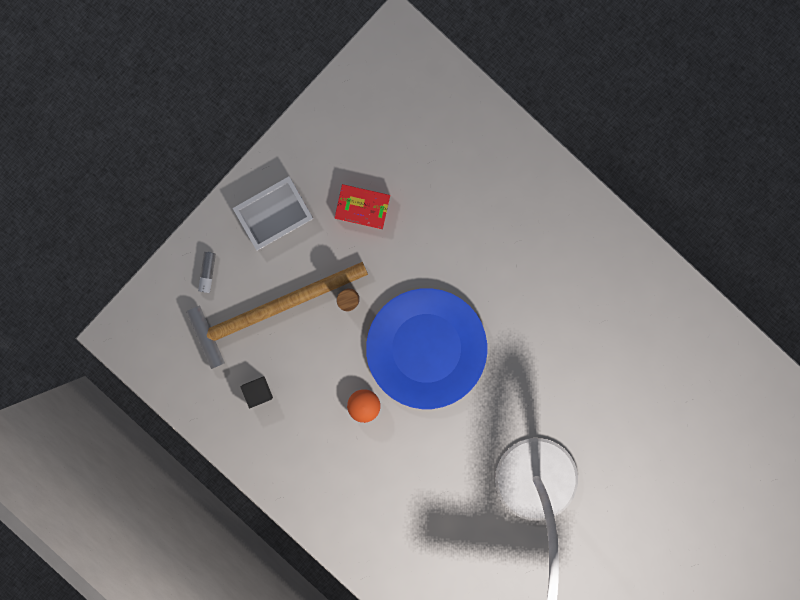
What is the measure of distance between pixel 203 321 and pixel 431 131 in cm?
51.8

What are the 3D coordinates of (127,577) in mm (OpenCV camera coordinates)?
(-437, 445, 2547)

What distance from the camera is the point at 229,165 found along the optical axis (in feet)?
11.469

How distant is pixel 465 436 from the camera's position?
2.792 m

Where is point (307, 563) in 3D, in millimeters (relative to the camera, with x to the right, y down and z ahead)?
(-205, 585, 3524)

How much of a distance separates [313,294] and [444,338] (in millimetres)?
242

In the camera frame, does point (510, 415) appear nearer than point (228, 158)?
Yes

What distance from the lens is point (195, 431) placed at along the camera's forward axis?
2794 mm

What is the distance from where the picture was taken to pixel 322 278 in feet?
9.134

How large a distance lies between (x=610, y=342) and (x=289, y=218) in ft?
1.979

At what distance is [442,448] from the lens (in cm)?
279.3

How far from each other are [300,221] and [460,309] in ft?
1.042

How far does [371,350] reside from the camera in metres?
2.769

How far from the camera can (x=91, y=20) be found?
11.438ft

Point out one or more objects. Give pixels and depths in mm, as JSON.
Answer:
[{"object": "ball", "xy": [363, 406], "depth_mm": 2733}, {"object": "hammer", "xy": [264, 311], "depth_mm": 2761}]

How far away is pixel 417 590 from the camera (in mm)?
2802

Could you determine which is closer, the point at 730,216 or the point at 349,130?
the point at 349,130
